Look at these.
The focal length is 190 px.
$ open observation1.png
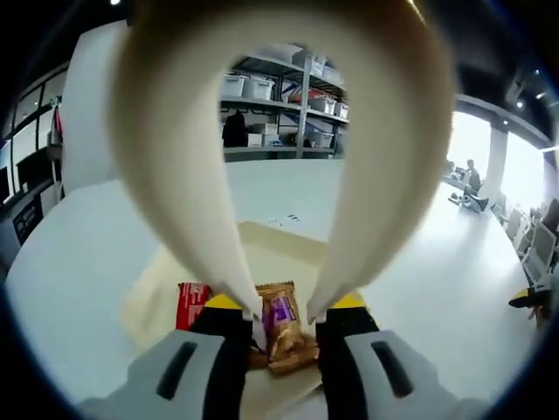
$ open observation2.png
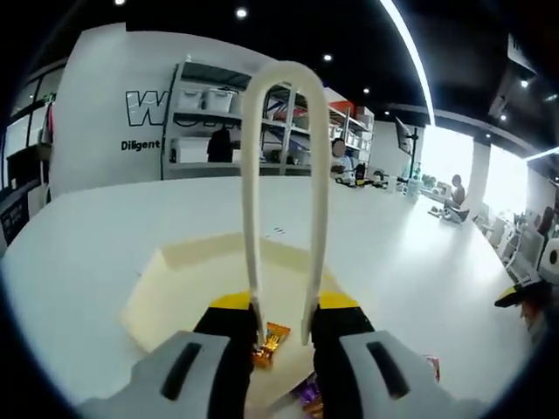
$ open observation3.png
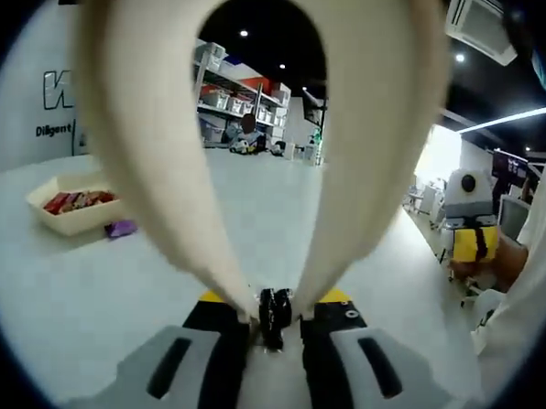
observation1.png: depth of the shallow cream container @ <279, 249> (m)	0.220
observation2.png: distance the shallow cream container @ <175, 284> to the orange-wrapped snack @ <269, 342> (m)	0.121
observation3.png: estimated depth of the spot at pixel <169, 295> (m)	0.117
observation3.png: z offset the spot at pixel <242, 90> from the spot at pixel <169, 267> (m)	2.925
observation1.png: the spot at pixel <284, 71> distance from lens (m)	2.007
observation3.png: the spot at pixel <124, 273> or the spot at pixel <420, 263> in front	spot at pixel <124, 273>
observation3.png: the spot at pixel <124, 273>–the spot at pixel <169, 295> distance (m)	0.049
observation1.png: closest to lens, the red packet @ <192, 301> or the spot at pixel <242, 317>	spot at pixel <242, 317>
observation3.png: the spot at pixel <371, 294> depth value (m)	0.152
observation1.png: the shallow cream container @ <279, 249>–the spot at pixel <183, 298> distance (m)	0.125
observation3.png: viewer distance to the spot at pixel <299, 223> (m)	0.291
